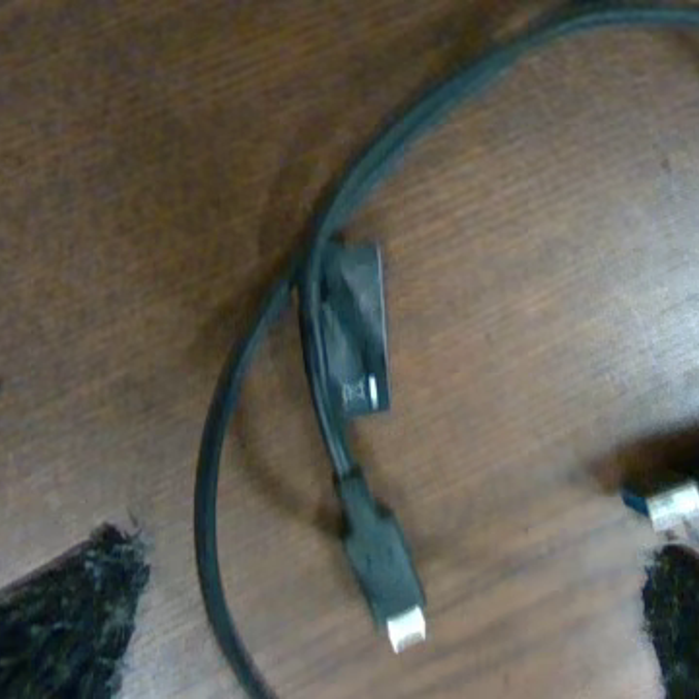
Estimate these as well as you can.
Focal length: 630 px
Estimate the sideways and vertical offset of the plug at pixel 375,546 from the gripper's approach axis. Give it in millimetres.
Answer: left: 5 / down: 23
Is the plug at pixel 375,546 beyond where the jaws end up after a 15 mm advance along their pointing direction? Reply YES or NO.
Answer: YES
